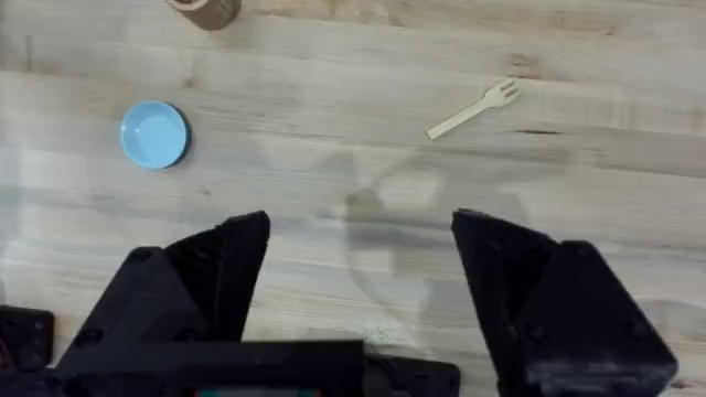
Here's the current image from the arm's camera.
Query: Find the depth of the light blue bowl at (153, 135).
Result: 47.6 cm.
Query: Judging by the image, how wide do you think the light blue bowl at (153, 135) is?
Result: 8.0 cm.
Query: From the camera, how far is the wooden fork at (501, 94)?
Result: 45.2 cm.
